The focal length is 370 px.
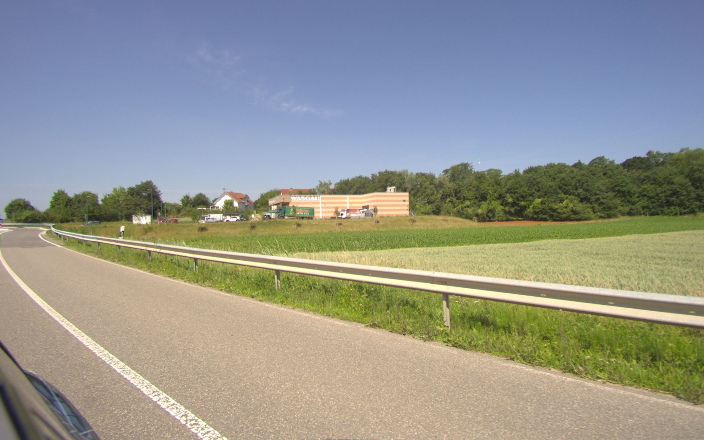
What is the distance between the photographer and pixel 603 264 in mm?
16465

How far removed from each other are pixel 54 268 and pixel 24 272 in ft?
4.05

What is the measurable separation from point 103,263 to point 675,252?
2818 centimetres

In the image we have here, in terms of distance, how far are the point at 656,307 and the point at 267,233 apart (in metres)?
73.5

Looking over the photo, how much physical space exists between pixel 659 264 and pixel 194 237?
235ft

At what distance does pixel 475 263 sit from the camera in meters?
17.4

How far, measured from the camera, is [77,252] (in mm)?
19938

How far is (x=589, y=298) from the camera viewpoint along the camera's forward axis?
34.6 ft

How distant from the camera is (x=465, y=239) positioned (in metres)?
45.9

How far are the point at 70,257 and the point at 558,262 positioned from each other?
22901 millimetres

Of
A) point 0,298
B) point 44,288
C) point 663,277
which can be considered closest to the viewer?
point 0,298

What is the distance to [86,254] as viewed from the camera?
1847 centimetres

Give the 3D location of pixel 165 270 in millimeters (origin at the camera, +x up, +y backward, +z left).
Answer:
(-1551, -11243, 5568)

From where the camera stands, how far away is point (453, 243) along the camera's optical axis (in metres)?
39.2

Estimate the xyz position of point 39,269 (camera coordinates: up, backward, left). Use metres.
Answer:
(-1.69, -12.61, 10.59)

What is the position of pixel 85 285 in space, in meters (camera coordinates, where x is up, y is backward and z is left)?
(-1.63, -9.19, 6.55)

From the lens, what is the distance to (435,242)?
4236cm

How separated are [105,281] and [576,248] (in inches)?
1012

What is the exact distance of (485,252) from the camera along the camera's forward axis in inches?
945

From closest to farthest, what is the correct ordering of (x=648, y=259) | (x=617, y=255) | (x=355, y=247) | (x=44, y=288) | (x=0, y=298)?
(x=0, y=298), (x=44, y=288), (x=648, y=259), (x=617, y=255), (x=355, y=247)

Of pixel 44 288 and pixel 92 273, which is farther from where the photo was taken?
pixel 92 273

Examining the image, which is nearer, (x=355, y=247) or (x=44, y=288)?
(x=44, y=288)

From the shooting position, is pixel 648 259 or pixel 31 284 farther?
pixel 648 259
